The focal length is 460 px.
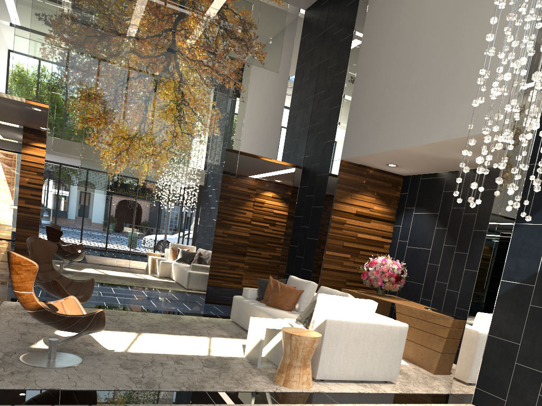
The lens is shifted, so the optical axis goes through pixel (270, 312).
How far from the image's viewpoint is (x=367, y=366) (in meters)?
4.76

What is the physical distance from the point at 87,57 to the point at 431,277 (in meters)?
5.85

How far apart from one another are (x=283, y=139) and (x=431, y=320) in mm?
4496

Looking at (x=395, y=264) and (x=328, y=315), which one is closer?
(x=328, y=315)

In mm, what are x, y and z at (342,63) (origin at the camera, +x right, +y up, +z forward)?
(1192, 4172, 7643)

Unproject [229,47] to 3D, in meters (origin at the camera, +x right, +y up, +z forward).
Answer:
(-0.62, 3.97, 6.82)

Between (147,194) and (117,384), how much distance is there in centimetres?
397

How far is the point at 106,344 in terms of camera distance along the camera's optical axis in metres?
4.69

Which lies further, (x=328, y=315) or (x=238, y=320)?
(x=238, y=320)

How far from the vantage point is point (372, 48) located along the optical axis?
22.6 ft

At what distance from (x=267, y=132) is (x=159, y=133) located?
91.0 inches

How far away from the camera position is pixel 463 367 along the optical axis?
4.84m

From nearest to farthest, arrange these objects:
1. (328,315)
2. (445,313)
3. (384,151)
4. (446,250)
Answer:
1. (328,315)
2. (445,313)
3. (384,151)
4. (446,250)

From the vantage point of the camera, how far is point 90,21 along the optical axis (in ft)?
19.9

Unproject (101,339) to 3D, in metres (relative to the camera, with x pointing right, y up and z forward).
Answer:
(-1.81, -0.29, 4.89)

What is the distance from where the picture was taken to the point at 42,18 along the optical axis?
5852 mm

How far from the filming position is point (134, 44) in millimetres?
6319

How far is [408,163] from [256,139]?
9.17 feet

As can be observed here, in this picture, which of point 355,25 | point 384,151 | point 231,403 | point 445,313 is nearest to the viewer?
point 231,403

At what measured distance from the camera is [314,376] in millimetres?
4595

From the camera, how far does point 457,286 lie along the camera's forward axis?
6658mm

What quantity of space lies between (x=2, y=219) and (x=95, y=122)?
10461 millimetres

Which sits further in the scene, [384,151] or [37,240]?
[384,151]
